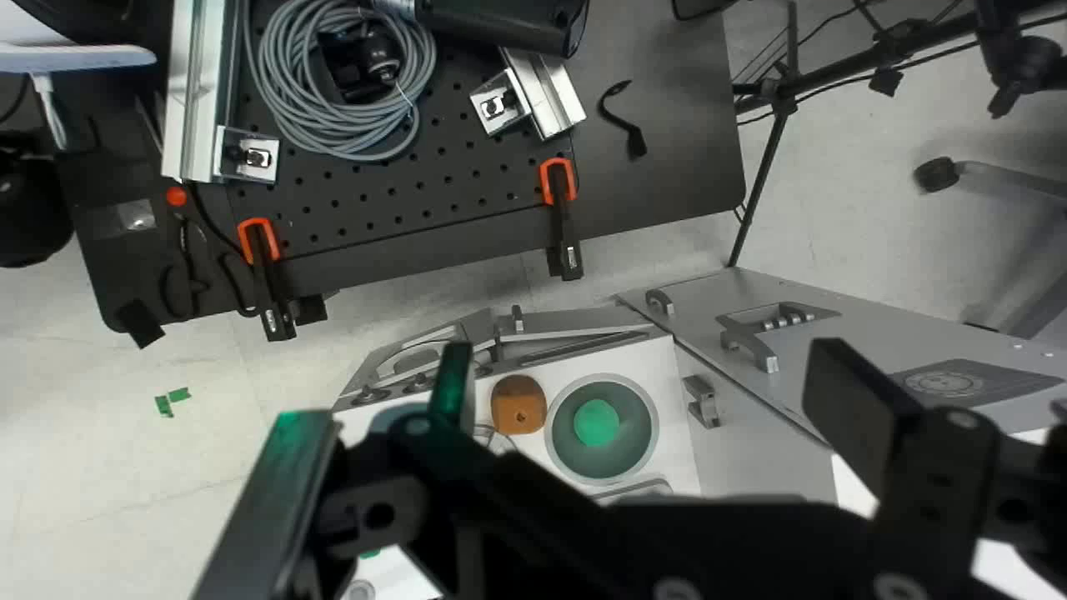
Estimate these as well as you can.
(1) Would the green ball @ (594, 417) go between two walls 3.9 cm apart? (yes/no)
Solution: No
